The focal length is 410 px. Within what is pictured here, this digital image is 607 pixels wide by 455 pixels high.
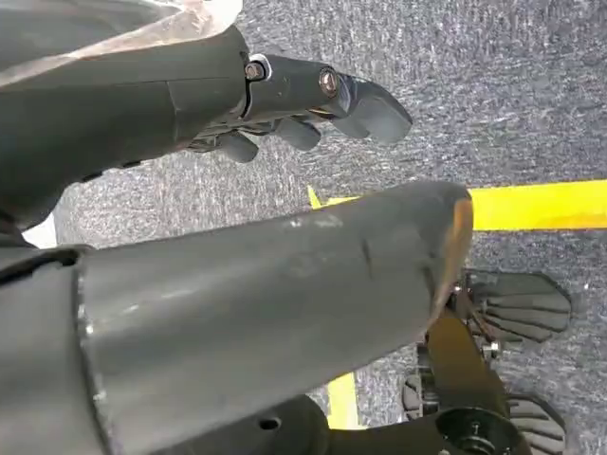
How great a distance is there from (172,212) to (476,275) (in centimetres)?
75.6

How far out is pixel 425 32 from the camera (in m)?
0.64

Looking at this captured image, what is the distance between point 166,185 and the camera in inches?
42.09

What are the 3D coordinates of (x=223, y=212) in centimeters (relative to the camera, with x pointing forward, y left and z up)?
(95.8, 18.6, 3.4)

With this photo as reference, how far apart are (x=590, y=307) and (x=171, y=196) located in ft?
2.98

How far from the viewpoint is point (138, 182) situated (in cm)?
113.6

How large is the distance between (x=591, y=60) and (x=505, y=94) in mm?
103

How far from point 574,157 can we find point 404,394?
462 millimetres

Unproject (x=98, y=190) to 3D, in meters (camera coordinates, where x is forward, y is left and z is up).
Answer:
(1.264, 0.637, 0.116)

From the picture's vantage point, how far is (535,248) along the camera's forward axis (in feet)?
1.91

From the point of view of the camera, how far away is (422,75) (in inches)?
25.63

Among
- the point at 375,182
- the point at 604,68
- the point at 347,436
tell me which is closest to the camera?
the point at 347,436

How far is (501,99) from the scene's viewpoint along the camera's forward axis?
0.59m

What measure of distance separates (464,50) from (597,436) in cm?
57.2

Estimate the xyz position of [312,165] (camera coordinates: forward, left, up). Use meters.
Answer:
(0.794, -0.017, 0.119)

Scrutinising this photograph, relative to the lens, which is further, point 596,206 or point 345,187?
point 345,187

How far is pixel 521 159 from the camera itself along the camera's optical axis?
1.912 feet

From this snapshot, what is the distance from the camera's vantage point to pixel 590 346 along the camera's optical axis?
0.56 m

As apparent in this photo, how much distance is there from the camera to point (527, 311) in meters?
0.59

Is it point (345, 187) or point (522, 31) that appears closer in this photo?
point (522, 31)

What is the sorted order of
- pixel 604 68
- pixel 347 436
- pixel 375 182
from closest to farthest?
pixel 347 436 < pixel 604 68 < pixel 375 182

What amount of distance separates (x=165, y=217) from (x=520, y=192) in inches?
33.09
